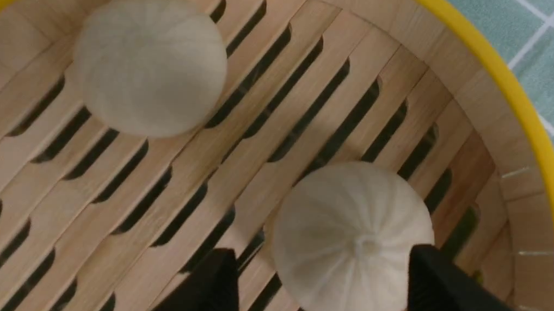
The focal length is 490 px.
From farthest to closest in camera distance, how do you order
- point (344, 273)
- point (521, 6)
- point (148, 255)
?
point (521, 6), point (148, 255), point (344, 273)

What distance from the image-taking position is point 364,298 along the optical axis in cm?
14.2

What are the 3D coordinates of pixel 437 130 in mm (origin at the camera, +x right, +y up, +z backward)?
(61, 9, -185)

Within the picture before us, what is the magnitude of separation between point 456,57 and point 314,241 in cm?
8.0

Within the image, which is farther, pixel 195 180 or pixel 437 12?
pixel 195 180

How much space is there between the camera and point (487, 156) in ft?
0.565

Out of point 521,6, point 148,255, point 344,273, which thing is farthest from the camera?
point 521,6

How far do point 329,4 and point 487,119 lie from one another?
2.90 inches

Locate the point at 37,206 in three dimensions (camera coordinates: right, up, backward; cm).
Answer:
(-8.8, -1.9, -18.8)

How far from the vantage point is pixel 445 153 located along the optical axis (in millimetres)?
183

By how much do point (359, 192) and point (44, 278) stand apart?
117 millimetres

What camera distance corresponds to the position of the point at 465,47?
16.0cm

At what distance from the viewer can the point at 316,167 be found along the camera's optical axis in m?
0.187

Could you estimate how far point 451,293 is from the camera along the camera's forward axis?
8.9 centimetres

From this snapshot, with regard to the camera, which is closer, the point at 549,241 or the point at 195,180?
the point at 549,241

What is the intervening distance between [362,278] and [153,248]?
0.265ft

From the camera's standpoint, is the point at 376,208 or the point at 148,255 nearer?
the point at 376,208

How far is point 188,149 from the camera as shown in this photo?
0.624ft

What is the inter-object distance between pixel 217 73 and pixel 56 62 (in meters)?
0.069

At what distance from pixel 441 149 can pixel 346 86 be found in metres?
0.044

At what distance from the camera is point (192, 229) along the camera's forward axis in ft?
0.603

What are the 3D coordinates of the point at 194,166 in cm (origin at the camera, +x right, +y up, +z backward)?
(-3.1, -0.4, -18.9)

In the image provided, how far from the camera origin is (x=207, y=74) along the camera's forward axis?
0.560 ft
